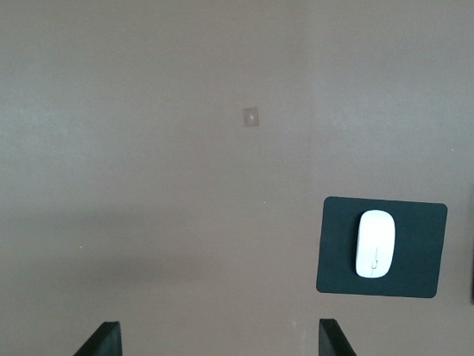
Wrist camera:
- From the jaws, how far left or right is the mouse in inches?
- 8.8 inches right
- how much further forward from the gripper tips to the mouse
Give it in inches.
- 14.6 inches
